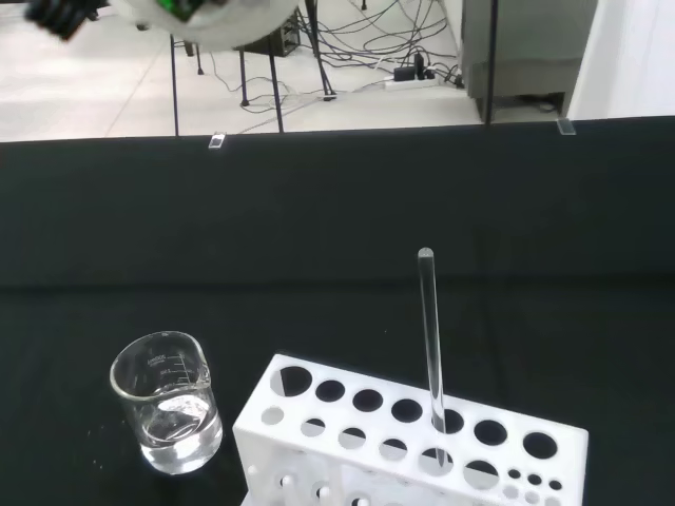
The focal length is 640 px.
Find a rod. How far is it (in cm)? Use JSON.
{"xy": [425, 257], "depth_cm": 32.6}
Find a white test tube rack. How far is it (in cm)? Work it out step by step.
Position in the image: (352, 448)
Opposite edges: (233, 430), (584, 430)
Apparent span = 584 − 233 = 351 px
True span ≈ 23.3 cm
Distance from the camera = focal length × true span / apparent span = 640 × 23.3 / 351 = 42.5 cm
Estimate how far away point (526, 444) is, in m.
0.449
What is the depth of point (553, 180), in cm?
81.1
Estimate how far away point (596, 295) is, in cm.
64.8
